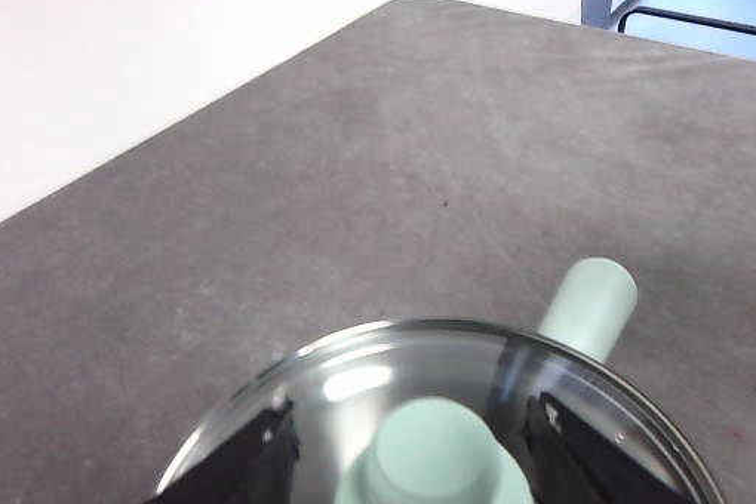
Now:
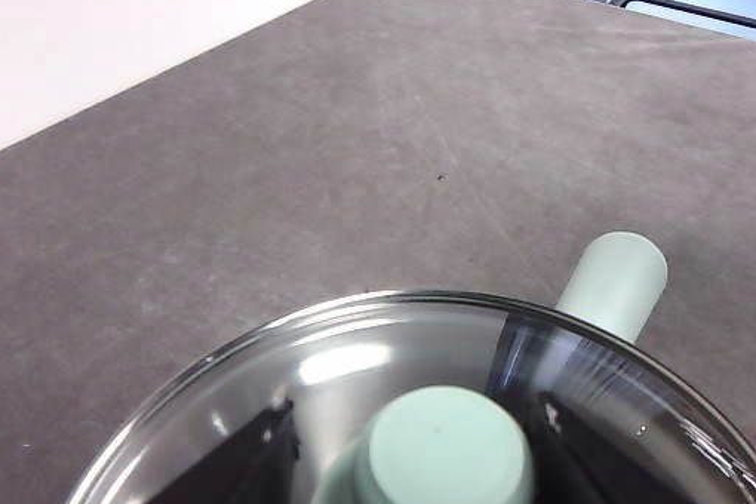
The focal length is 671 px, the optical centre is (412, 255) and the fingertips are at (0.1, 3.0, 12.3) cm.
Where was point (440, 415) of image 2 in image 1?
[429, 420]
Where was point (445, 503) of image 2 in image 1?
[434, 483]
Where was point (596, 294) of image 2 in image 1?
[573, 315]
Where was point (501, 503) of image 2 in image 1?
[475, 481]
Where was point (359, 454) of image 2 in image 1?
[369, 452]
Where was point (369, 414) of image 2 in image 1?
[379, 422]
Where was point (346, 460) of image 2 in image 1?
[361, 457]
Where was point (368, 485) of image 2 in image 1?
[376, 474]
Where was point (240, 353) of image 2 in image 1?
[274, 378]
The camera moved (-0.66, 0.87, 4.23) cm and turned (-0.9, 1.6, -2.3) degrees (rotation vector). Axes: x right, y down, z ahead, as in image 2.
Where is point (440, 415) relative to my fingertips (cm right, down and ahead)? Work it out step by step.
Match in image 1: (429, 420)
Lens distortion: small
Without the rotation = (429, 420) rotated by (0.9, -1.6, 2.3) degrees = (404, 409)
Disparity in x = 404 - 440 = -36 px
Pixels from centre = 404 - 412 = -8 px
Depth = (focal length × move right - pixels from centre × move ahead) / disparity = (671 × (-0.66) - (-8) × 4.23) / (-36) = (-442.86 - (-33.84)) / (-36) = -409.02 / (-36) = 11.4 cm
Right of the camera = (x - centre x) × depth / focal length = (440 - 412) × 11.4 / 671 = 0.5 cm
Down from the camera = (y - centre y) × depth / focal length = (415 - 255) × 11.4 / 671 = 2.7 cm
Offset = (right, down, depth) - fingertips = (0.5, 2.7, 11.4) - (0.1, 3.0, 12.3) = (0.4, -0.3, -0.9) cm
Would closing now pinch that exact spot? yes
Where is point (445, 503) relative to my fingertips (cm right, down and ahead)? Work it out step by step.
Match in image 1: (434, 483)
Lens distortion: small
Without the rotation = (434, 483) rotated by (0.9, -1.6, 2.3) degrees = (406, 472)
Disparity in x = 406 - 445 = -39 px
Pixels from centre = 406 - 412 = -6 px
Depth = (focal length × move right - pixels from centre × move ahead) / disparity = (671 × (-0.66) - (-6) × 4.23) / (-39) = (-442.86 - (-25.38)) / (-39) = -417.48 / (-39) = 10.7 cm
Right of the camera = (x - centre x) × depth / focal length = (445 - 412) × 10.7 / 671 = 0.5 cm
Down from the camera = (y - centre y) × depth / focal length = (503 - 255) × 10.7 / 671 = 4.0 cm
Offset = (right, down, depth) - fingertips = (0.5, 4.0, 10.7) - (0.1, 3.0, 12.3) = (0.4, 1.0, -1.6) cm
Would closing now pinch that exact spot? yes
